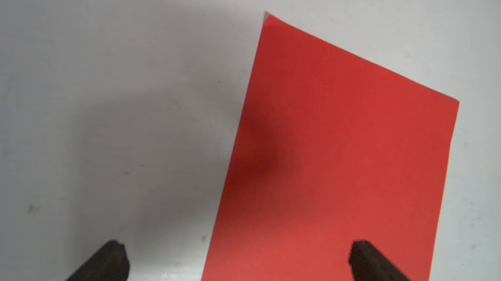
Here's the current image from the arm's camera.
(1) Estimate the left/right move needed to align the gripper with the red paper at <336, 176>. Roughly is fine.
Solution: right: 51 mm
(2) How far ahead along the tool axis is the red paper at <336, 176> from the TCP? Roughly is fine.
Solution: about 46 mm
